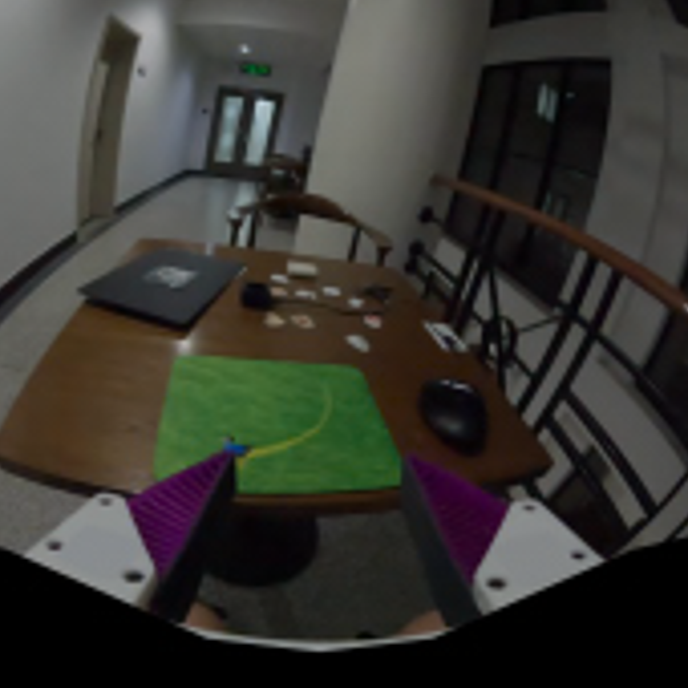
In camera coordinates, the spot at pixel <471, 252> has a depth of 135.4 centimeters.
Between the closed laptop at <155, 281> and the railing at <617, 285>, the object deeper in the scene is the railing.
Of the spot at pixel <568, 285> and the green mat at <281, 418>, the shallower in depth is the green mat at <281, 418>.
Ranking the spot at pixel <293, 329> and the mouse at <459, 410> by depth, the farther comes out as the spot at pixel <293, 329>.
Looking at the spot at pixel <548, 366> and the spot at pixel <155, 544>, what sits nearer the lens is the spot at pixel <155, 544>.
